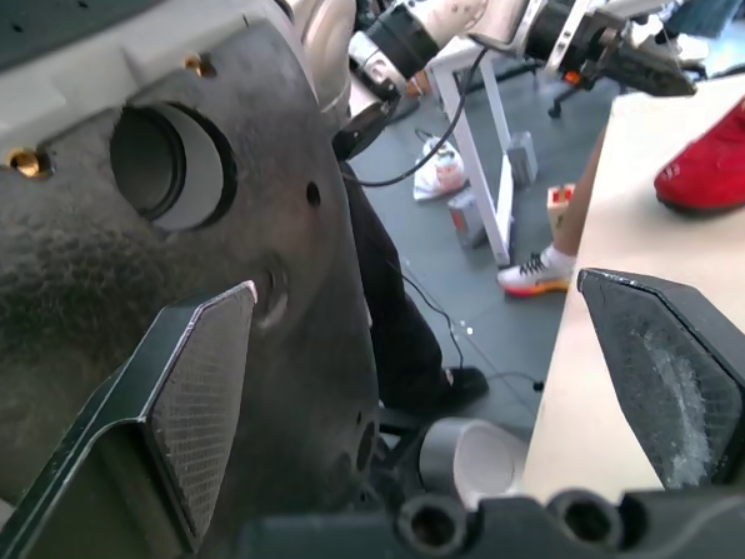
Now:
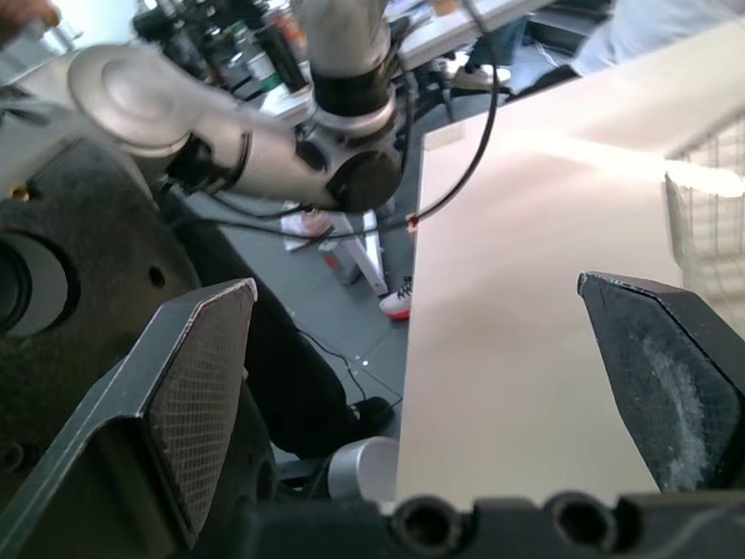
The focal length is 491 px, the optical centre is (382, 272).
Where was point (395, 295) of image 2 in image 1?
[517, 270]
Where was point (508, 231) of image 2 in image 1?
[706, 230]
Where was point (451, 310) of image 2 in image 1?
hidden
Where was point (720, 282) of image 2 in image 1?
out of view
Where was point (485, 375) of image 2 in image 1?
hidden
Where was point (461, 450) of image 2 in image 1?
[601, 475]
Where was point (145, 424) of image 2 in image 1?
on the gripper
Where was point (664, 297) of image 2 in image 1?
on the gripper
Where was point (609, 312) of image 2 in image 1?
on the gripper
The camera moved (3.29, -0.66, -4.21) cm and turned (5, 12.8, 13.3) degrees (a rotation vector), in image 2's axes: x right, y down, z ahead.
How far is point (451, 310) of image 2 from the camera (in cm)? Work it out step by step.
Same point in image 1: hidden, so can't triangulate
Estimated depth ~ 41.7 cm
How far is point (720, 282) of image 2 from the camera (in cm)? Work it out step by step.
Same point in image 1: out of view, so can't triangulate
Estimated depth ~ 32.2 cm
